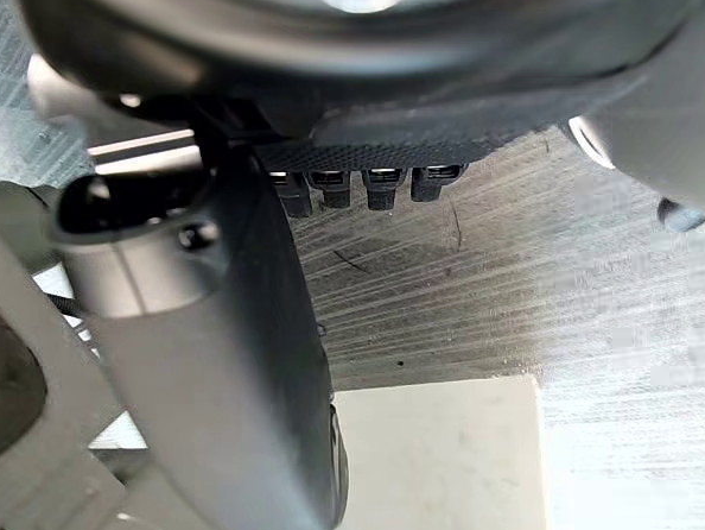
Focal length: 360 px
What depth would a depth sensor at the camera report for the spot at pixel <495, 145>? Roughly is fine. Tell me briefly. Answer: 69 millimeters or so.
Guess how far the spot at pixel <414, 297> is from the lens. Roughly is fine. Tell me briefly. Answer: Depth: 780 millimeters.
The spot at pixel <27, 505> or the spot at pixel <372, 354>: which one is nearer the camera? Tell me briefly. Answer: The spot at pixel <27, 505>, I think.
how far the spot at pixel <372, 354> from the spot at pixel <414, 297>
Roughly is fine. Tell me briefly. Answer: Approximately 215 millimeters.
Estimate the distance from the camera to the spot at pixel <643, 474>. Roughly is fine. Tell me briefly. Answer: I'd say 779 millimeters.
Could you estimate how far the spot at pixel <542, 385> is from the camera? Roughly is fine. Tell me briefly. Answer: Around 766 millimeters.
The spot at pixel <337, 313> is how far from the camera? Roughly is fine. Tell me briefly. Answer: It's 876 millimeters away.
